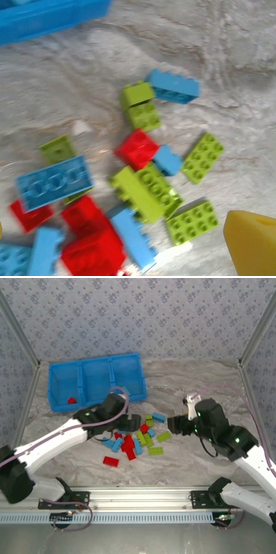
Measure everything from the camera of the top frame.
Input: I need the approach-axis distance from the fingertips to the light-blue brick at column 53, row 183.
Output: around 3.8 inches
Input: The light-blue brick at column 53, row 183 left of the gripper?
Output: yes
